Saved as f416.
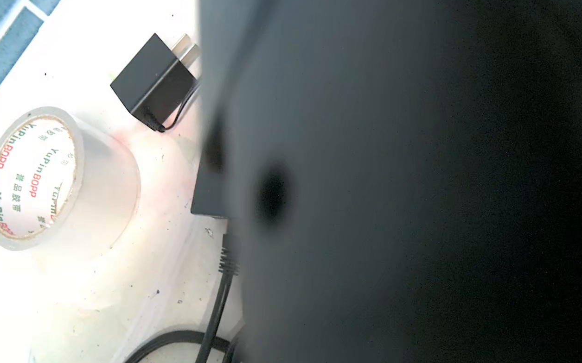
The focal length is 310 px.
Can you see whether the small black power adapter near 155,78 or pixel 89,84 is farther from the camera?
pixel 89,84
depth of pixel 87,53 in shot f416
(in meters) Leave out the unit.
0.305
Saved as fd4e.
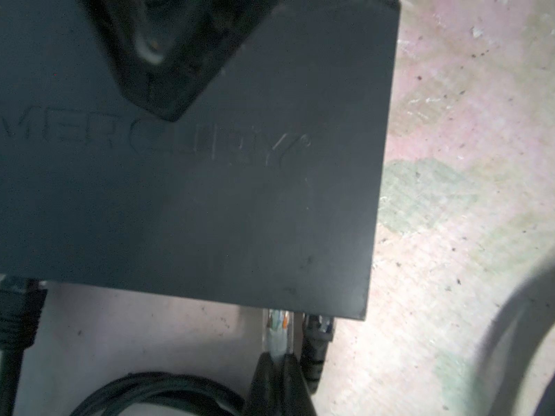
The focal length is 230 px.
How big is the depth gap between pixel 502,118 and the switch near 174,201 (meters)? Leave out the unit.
0.022
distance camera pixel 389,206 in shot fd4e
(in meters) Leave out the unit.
0.105
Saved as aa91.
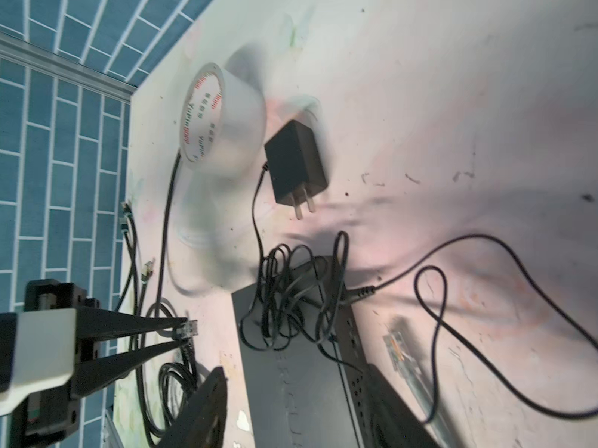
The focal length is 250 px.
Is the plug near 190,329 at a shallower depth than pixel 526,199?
No
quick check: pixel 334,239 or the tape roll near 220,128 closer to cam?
pixel 334,239
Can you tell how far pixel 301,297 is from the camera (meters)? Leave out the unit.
0.164
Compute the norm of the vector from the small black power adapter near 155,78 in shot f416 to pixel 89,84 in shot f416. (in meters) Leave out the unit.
0.105
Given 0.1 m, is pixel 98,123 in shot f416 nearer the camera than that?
No
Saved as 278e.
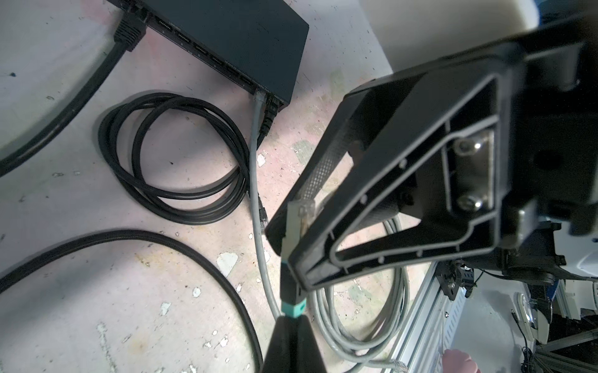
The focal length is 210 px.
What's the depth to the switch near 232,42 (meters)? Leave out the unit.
0.188
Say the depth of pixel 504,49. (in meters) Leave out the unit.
0.061
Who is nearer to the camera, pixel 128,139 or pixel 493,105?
pixel 493,105
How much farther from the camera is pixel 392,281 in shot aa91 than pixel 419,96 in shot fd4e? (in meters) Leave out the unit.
0.042
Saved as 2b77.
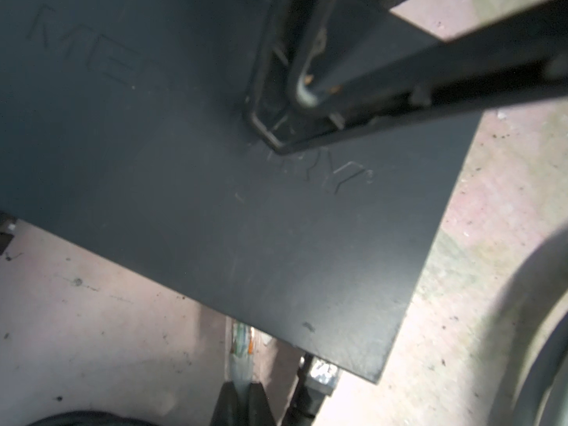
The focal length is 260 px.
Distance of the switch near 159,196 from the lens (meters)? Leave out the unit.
0.077
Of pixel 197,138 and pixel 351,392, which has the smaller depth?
pixel 197,138
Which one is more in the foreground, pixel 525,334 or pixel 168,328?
pixel 168,328
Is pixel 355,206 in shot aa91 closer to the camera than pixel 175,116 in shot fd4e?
No
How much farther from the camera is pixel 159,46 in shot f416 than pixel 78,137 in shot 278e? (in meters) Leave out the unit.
0.088
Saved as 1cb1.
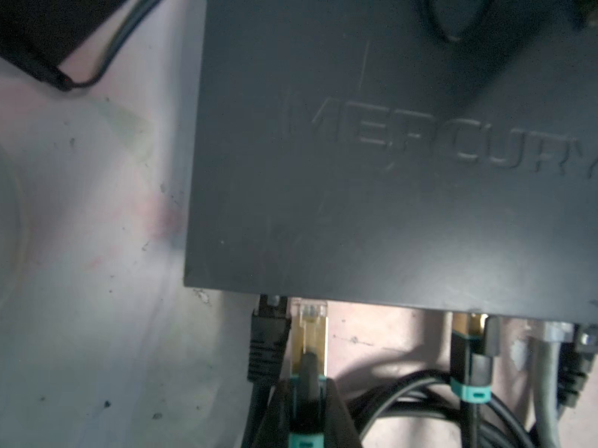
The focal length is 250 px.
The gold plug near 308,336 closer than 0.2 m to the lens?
Yes
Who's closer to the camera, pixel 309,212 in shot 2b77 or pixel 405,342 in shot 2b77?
pixel 309,212 in shot 2b77
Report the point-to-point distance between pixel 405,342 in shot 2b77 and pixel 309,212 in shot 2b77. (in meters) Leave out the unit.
0.072
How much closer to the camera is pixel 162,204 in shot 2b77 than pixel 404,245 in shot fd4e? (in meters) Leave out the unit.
0.027
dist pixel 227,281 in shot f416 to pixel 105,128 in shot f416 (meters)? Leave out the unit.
0.172
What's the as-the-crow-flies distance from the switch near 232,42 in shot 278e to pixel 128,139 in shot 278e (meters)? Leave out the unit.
0.118
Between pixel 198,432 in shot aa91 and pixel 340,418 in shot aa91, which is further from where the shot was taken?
pixel 340,418 in shot aa91
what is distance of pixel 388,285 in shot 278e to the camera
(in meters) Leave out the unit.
0.318
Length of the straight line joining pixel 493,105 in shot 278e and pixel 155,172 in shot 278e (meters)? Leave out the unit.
0.199
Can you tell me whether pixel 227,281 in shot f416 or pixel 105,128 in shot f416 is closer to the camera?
pixel 227,281 in shot f416
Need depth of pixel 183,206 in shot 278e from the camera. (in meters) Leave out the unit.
0.177
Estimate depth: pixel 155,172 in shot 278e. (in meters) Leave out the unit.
0.168
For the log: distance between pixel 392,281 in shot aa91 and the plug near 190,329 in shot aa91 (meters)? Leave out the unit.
0.167
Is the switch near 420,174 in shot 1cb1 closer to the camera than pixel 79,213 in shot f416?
Yes
